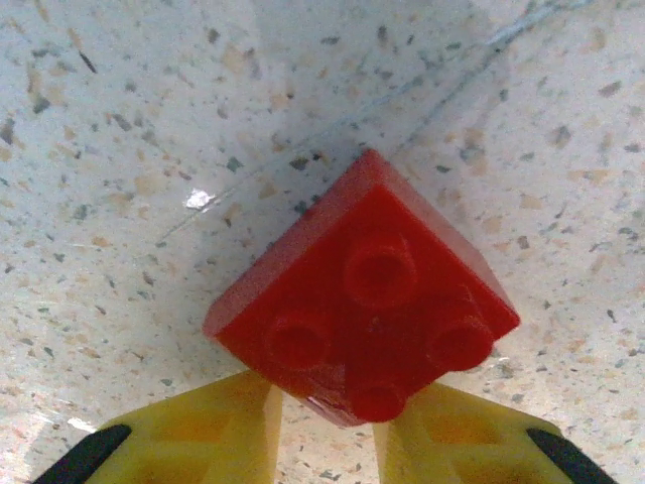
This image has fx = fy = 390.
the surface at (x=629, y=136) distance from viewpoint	0.063 meters
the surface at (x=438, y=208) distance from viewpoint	0.070 meters
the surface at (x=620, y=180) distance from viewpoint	0.066 meters
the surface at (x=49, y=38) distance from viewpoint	0.061 meters
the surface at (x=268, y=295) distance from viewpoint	0.059 meters
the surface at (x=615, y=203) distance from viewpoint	0.068 meters
